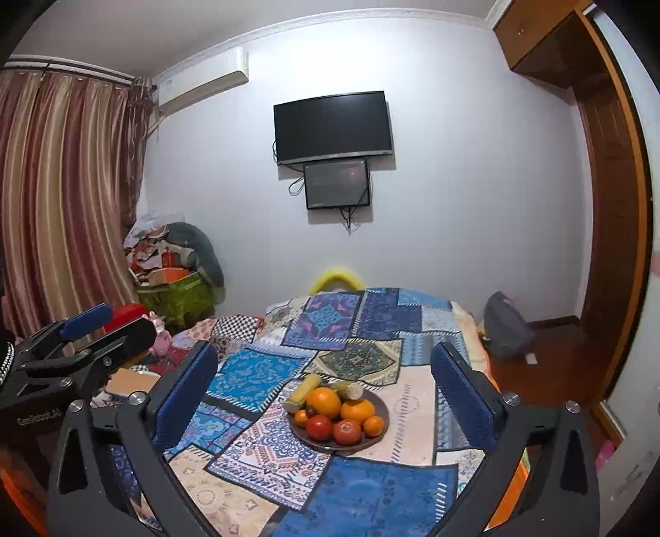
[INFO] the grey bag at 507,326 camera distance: 1293 mm.
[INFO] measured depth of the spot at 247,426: 416 mm.
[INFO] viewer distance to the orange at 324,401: 420 mm.
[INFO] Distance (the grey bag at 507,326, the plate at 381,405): 1351 mm.
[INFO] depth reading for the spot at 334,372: 609 mm.
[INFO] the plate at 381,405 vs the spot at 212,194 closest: The plate at 381,405.
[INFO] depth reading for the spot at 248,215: 1722 mm.
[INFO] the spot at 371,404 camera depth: 426 mm.
